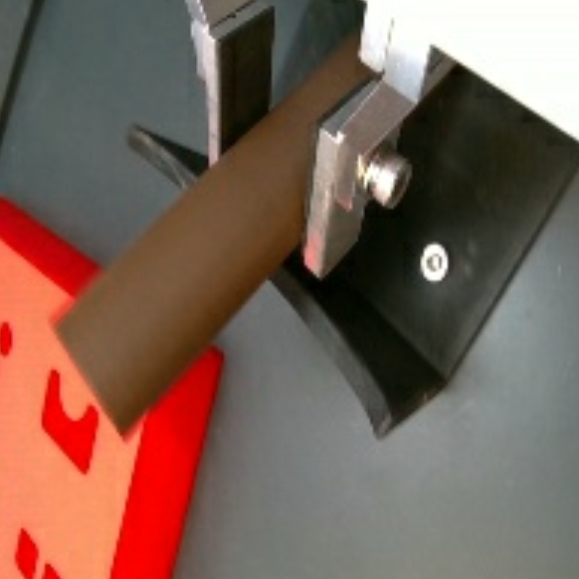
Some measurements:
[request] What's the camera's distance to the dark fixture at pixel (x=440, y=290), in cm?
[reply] 18.1 cm
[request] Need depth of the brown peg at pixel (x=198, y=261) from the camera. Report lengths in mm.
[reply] 123 mm
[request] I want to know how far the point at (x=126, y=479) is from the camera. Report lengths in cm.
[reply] 20.1 cm
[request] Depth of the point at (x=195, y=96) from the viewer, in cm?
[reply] 25.0 cm
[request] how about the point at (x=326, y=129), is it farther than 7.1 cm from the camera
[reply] yes
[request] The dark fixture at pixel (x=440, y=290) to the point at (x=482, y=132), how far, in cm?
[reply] 4.5 cm
